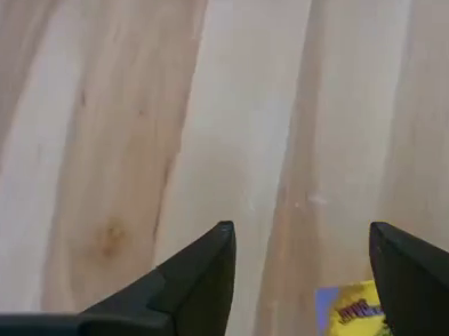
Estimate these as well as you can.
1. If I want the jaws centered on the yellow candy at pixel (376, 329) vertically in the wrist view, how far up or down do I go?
0.059 meters down
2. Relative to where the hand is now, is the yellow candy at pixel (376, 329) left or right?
right
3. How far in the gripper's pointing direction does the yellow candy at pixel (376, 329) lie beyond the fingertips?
0.026 meters
